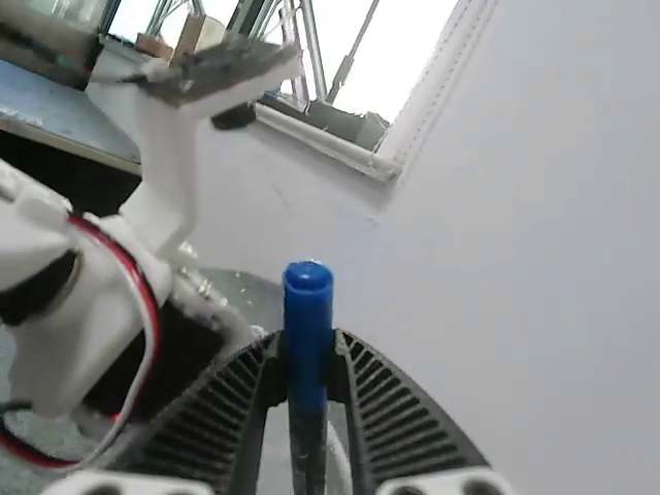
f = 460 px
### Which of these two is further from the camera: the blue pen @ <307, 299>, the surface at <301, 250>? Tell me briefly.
Farther: the surface at <301, 250>

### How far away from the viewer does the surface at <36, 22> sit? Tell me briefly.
Maybe 184.0 cm.

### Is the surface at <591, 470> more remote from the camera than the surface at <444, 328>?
nope

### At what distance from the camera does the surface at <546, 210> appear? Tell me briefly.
Roughly 54.5 cm.

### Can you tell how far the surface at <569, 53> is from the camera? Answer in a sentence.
I'd estimate 56.9 cm.

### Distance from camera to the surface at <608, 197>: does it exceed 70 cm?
nope

